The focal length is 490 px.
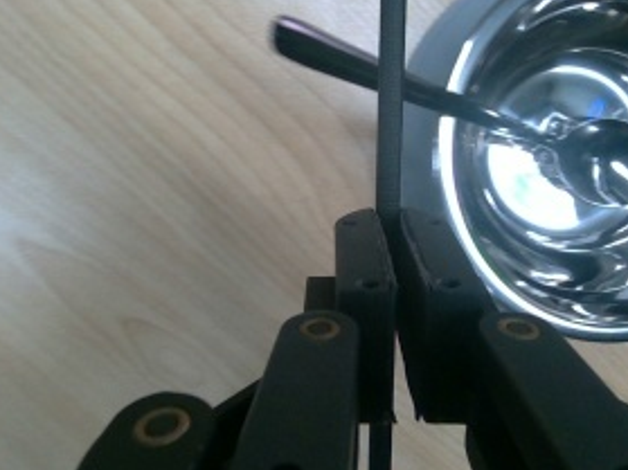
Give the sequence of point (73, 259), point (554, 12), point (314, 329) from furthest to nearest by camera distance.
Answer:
point (73, 259), point (554, 12), point (314, 329)

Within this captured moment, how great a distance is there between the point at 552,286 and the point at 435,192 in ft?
0.223

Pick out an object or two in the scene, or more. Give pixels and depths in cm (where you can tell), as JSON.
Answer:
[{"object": "thin black rod", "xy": [390, 77]}, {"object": "spoon", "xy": [453, 100], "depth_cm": 15.3}]

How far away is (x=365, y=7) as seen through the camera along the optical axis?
0.200 metres

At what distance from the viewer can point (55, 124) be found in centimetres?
21.1

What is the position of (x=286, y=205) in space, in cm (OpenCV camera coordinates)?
(-1.1, -1.3, 21.6)

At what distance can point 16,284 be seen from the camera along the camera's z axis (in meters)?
0.224

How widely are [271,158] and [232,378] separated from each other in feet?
0.337

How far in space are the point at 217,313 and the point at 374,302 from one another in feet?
0.529

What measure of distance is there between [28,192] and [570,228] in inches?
9.28

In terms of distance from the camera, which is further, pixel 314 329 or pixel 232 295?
pixel 232 295

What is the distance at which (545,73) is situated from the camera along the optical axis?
0.194 metres

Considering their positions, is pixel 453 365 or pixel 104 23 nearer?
pixel 453 365

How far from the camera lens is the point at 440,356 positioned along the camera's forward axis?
75 mm

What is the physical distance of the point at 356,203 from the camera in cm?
21.5

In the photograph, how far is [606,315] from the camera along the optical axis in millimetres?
175

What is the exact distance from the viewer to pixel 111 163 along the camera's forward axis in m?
0.214

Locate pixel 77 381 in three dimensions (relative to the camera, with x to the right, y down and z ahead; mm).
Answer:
(-107, 67, 231)
